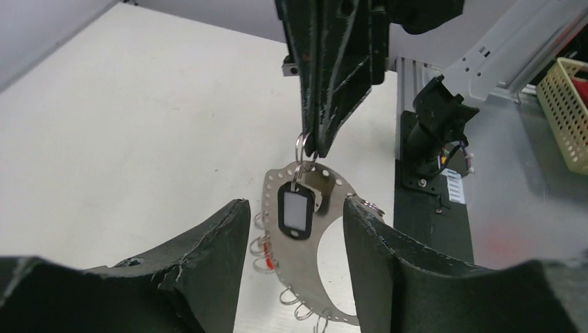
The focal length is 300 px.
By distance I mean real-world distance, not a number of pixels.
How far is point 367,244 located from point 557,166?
0.715 m

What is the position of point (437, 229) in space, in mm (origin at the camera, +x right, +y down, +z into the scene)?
(222, 98, 479)

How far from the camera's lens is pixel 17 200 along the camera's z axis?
0.417 metres

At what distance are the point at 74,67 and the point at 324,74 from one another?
2.104 feet

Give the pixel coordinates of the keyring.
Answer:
(295, 212)

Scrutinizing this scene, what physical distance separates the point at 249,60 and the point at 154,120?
26.0cm

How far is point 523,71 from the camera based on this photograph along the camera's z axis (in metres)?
0.687

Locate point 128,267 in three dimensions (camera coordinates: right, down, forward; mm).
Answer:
(-38, 22, 67)

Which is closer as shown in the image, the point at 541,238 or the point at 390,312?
the point at 390,312

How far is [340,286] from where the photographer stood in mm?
407

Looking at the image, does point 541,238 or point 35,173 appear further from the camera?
point 541,238

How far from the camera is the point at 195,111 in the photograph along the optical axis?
56.4 cm

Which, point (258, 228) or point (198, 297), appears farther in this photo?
point (258, 228)

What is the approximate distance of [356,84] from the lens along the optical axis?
0.208 meters

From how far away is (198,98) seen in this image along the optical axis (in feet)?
1.920

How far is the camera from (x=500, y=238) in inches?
19.15

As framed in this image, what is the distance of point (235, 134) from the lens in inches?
21.41

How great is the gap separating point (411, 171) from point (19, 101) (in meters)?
0.700
